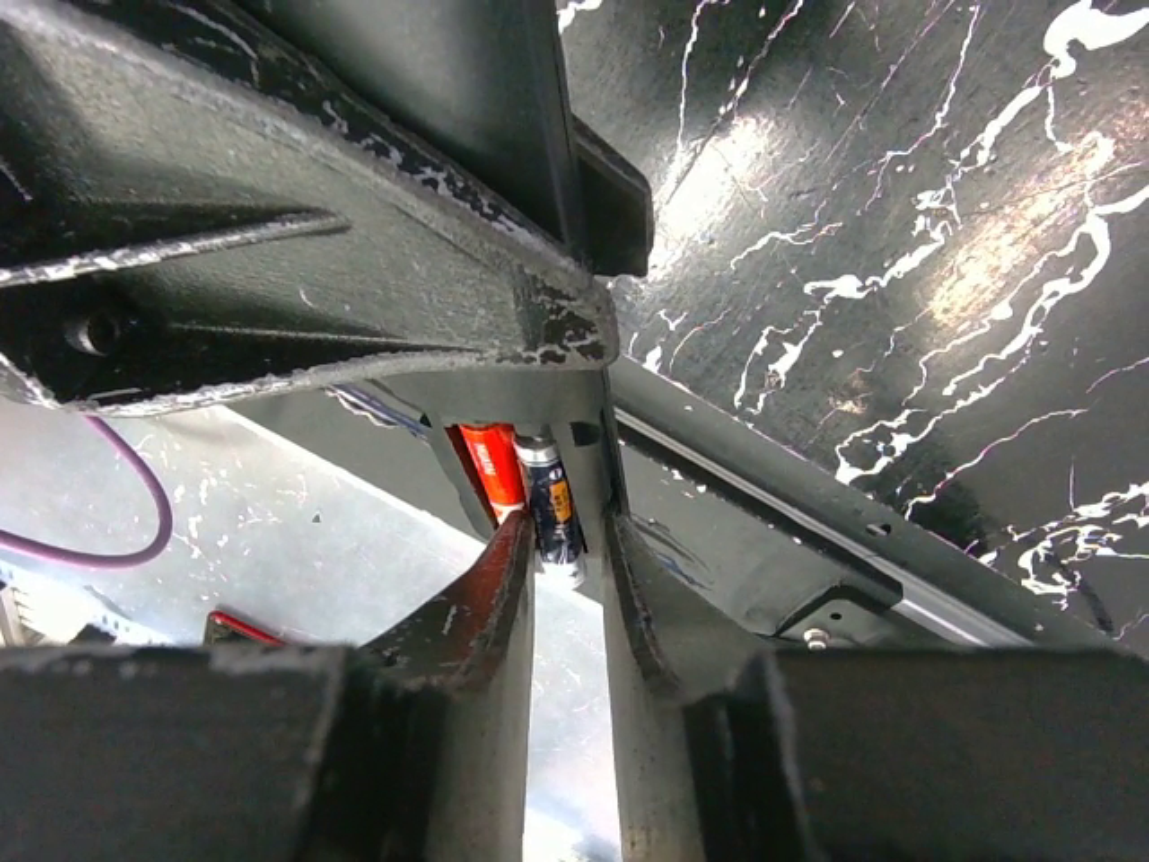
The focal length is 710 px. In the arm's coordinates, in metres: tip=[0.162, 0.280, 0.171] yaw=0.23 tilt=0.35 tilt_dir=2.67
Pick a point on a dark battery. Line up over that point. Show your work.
Dark battery: at (544, 476)
Spot straight below the gripper: (573, 530)
Offset right in the picture ≈ -0.004 m
Offset up in the picture ≈ 0.018 m
Picture right, in the arm's axes = (cos(yaw), sin(yaw)) = (cos(0.23), sin(0.23)) = (0.974, 0.228)
Picture up, in the arm's axes = (-sin(yaw), cos(yaw)) = (-0.228, 0.974)
Move = offset right × picture right + offset up × picture up = -0.004 × (0.974, 0.228) + 0.018 × (-0.228, 0.974) = (-0.008, 0.017) m
Target = tip + move = (0.162, 0.280) + (-0.008, 0.017) = (0.154, 0.297) m
Length of the move = √((-0.008)² + 0.017²) = 0.019 m
Lined up before moving (within 0.02 m)? 0.019 < 0.02, so yes
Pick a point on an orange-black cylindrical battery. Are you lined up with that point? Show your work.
Orange-black cylindrical battery: at (489, 440)
Spot straight below the gripper: (573, 530)
Offset right in the picture ≈ -0.013 m
Offset up in the picture ≈ 0.028 m
Picture right, in the arm's axes = (cos(yaw), sin(yaw)) = (cos(0.23), sin(0.23)) = (0.974, 0.228)
Picture up, in the arm's axes = (-sin(yaw), cos(yaw)) = (-0.228, 0.974)
Move = offset right × picture right + offset up × picture up = -0.013 × (0.974, 0.228) + 0.028 × (-0.228, 0.974) = (-0.019, 0.024) m
Target = tip + move = (0.162, 0.280) + (-0.019, 0.024) = (0.143, 0.304) m
Length of the move = √((-0.019)² + 0.024²) = 0.031 m
Lined up (within 0.02 m)? 0.031 ≥ 0.02, so no
